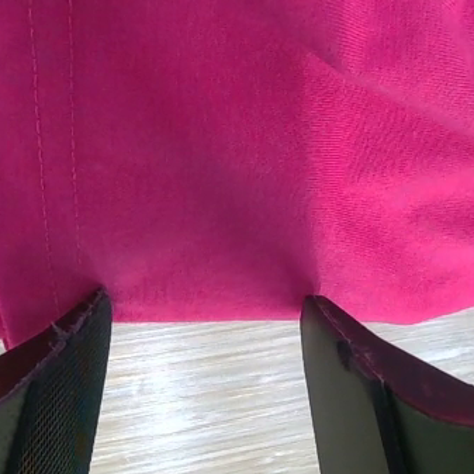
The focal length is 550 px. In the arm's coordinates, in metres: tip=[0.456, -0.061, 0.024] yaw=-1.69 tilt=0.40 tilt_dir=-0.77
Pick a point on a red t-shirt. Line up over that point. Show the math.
Red t-shirt: pixel (307, 104)
Going straight down, the gripper lands at: (207, 295)
Gap right in the picture ≈ 0.025 m
Gap up in the picture ≈ 0.051 m
Picture right, in the arm's axes = (cos(yaw), sin(yaw)) = (cos(-1.69), sin(-1.69)) = (-0.119, -0.993)
Picture up, in the arm's axes = (-sin(yaw), cos(yaw)) = (0.993, -0.119)
Move = gap right * picture right + gap up * picture up = 0.025 * (-0.119, -0.993) + 0.051 * (0.993, -0.119) = (0.048, -0.031) m
Goal = tip + move = (0.456, -0.061) + (0.048, -0.031) = (0.504, -0.092) m
Length of the move = sqrt(0.048^2 + (-0.031)^2) = 0.057 m
Lined up to begin with (within 0.02 m)? 0.057 >= 0.02, so no
